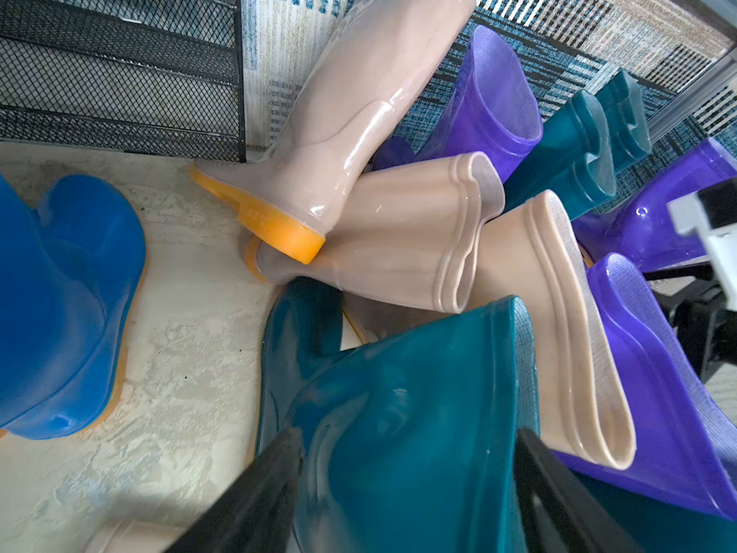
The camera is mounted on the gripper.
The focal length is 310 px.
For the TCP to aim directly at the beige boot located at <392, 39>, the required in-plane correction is 1.4 cm left and 13.3 cm up.
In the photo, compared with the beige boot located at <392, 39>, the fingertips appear lower.
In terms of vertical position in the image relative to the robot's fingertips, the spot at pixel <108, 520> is further down.
